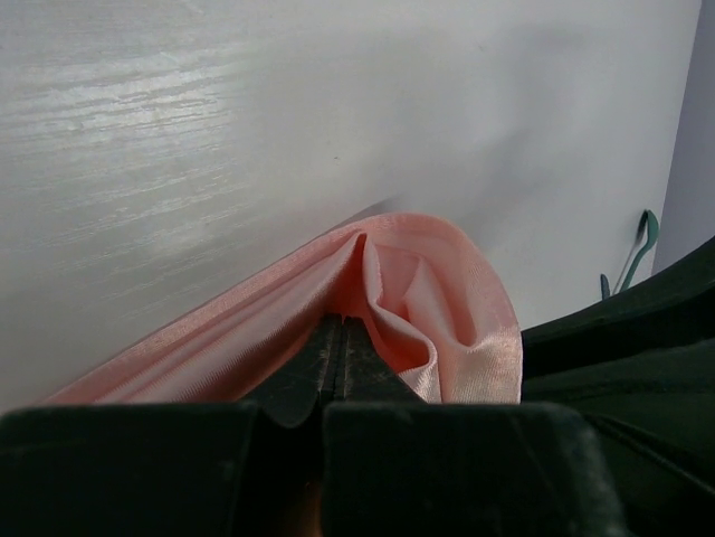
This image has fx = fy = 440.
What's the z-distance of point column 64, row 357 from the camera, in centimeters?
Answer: Approximately 9.3cm
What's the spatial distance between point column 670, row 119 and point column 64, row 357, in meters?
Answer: Approximately 0.594m
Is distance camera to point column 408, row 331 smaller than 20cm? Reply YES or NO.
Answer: YES
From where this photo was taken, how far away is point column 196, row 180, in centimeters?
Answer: Approximately 10.6cm
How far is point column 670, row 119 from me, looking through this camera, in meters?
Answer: Approximately 0.480m
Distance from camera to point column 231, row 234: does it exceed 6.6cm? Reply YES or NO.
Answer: YES
